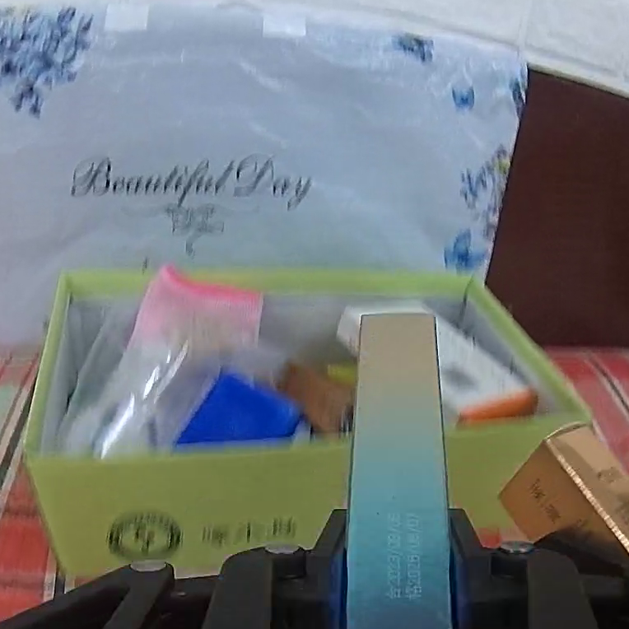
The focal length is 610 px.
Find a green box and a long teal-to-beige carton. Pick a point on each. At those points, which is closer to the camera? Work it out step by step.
Green box: pixel (244, 476), depth ≈ 24.8 cm
Long teal-to-beige carton: pixel (397, 443), depth ≈ 13.1 cm
Depths: 13.1 < 24.8
Closer: long teal-to-beige carton
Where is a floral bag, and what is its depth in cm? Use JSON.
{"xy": [195, 146], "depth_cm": 37.6}
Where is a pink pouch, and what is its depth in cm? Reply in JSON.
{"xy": [199, 311], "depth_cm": 32.5}
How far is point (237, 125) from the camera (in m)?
0.376
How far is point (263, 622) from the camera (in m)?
0.077
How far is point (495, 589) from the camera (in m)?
0.098
